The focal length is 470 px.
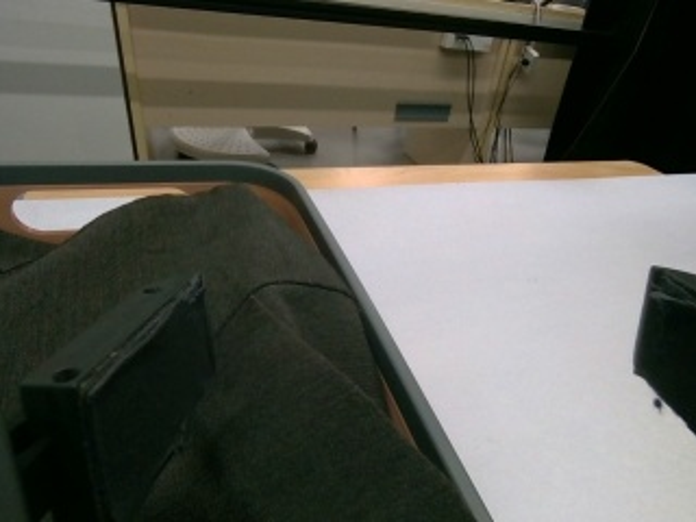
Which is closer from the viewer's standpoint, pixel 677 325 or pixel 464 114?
pixel 677 325

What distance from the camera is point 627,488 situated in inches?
8.56

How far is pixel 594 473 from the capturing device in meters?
0.223

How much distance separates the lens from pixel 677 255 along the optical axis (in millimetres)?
421

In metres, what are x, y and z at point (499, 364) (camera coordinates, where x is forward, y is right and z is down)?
(0.281, 0.092, 0.062)

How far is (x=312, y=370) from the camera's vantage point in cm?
11.3

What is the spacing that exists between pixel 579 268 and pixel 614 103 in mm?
1240

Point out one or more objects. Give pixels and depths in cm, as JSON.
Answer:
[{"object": "cloth", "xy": [240, 238], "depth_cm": 20.5}]

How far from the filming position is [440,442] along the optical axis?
126 mm

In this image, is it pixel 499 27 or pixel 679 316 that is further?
pixel 499 27

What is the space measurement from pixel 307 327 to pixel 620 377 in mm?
227

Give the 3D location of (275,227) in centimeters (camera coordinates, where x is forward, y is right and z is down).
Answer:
(21.3, -3.2, -1.5)

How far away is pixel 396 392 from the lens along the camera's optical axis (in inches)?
5.73

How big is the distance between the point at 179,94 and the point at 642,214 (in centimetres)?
122.8

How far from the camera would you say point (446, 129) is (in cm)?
175.1

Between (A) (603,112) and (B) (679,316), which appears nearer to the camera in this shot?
(B) (679,316)

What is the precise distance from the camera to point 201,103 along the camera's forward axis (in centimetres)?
137.2

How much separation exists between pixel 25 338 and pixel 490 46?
5.407 feet
